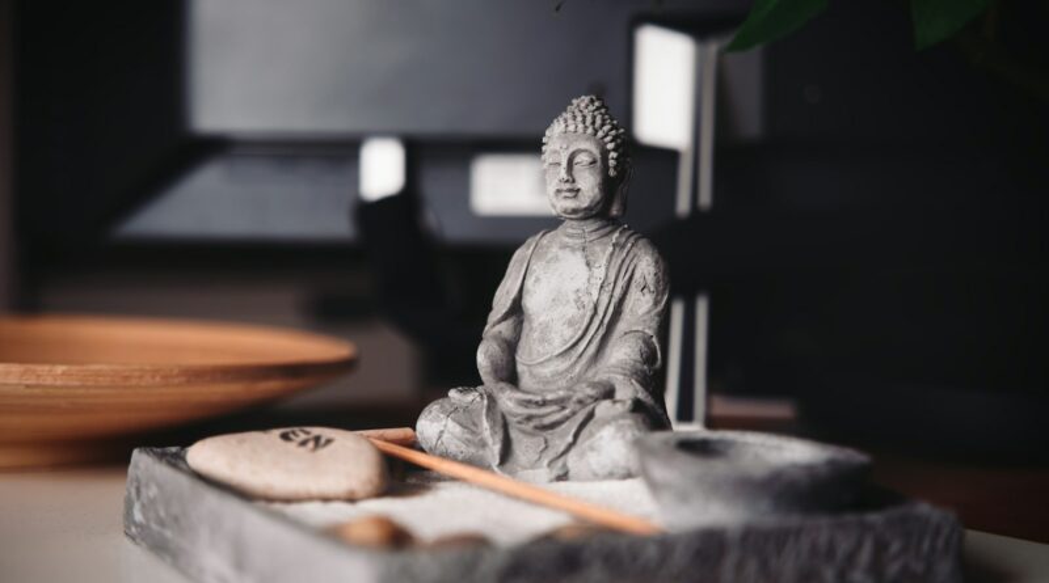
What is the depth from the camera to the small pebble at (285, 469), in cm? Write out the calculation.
Edge pixels: (185, 462), (386, 462)
Physical span across the line of sight: about 4.5 cm
Span in the image = 386 - 185 = 201 px
Focal length: about 1670 px
Depth = focal length * physical span / span in the image = 1670 * 4.5 / 201 = 37.4 cm
